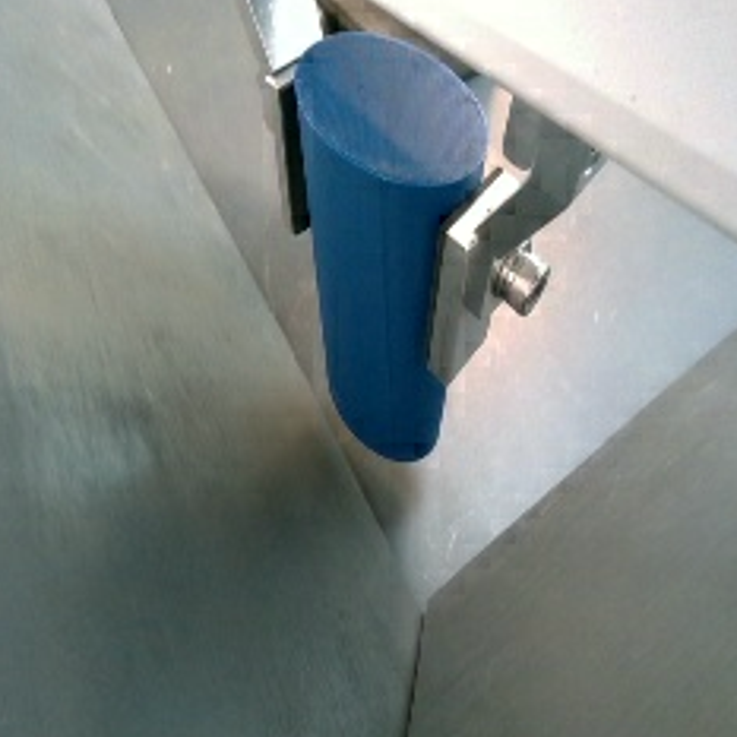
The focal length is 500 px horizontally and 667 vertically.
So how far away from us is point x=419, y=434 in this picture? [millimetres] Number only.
172

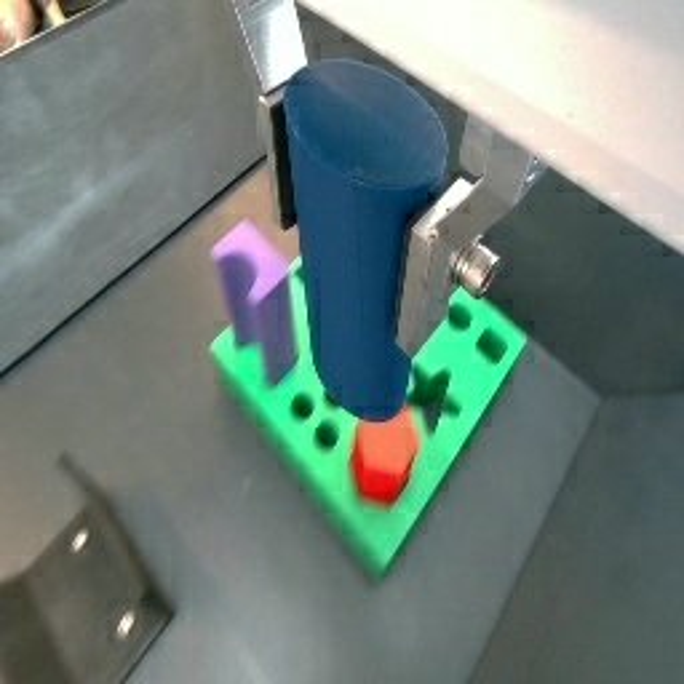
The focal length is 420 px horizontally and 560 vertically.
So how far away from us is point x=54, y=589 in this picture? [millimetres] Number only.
362

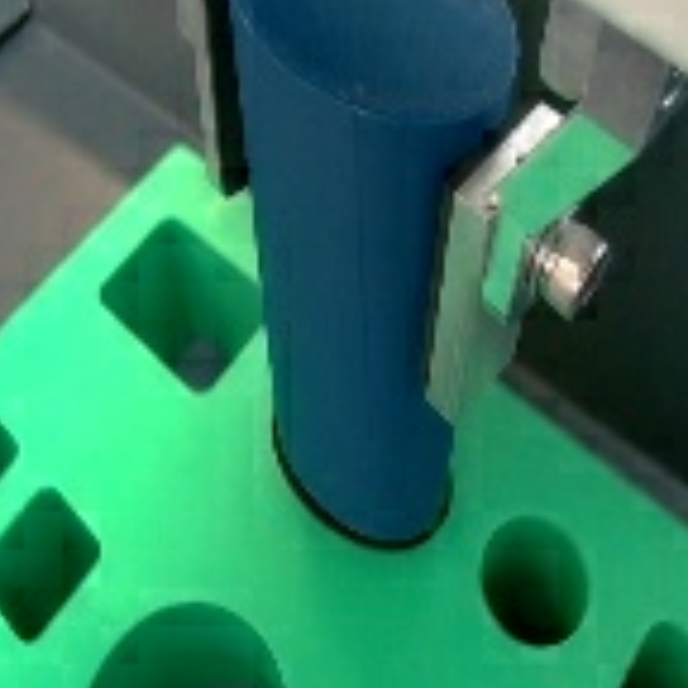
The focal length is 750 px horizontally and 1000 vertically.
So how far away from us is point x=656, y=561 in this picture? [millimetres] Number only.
187

